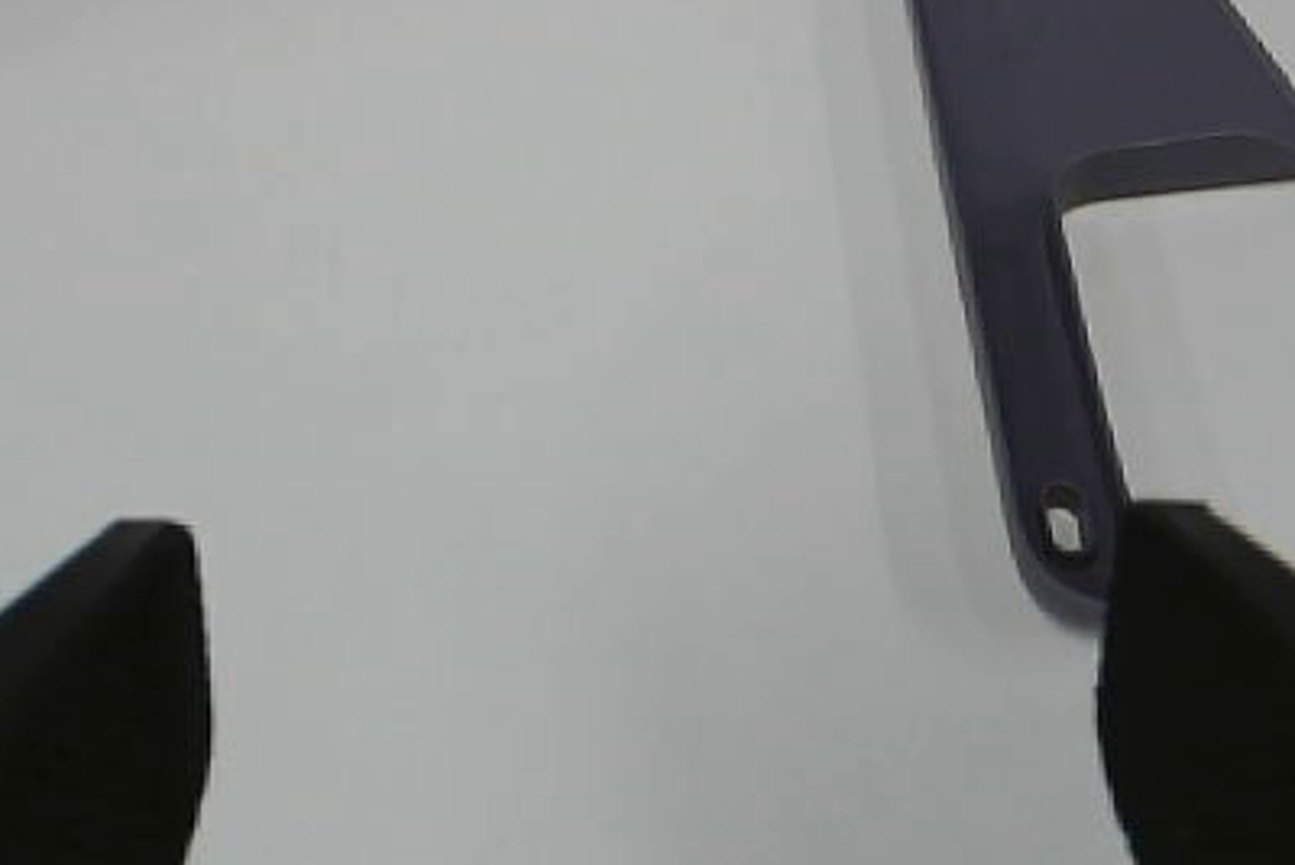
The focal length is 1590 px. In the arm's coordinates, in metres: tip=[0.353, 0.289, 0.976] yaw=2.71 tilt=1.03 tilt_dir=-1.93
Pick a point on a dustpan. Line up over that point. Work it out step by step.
Dustpan: at (1089, 50)
Where the gripper would land: below the image
Error right in the image: about 0.114 m
Error up in the image: about 0.296 m
Image right, in the arm's axes = (cos(yaw), sin(yaw)) = (cos(2.71), sin(2.71)) = (-0.908, 0.418)
Image up, in the arm's axes = (-sin(yaw), cos(yaw)) = (-0.418, -0.908)
Move = error right * image right + error up * image up = 0.114 * (-0.908, 0.418) + 0.296 * (-0.418, -0.908) = (-0.227, -0.221) m
Goal = tip + move = (0.353, 0.289) + (-0.227, -0.221) = (0.126, 0.068) m
Distance to move = sqrt((-0.227)^2 + (-0.221)^2) = 0.317 m
Lined up before the move (within 0.02 m)? 0.317 >= 0.02, so no
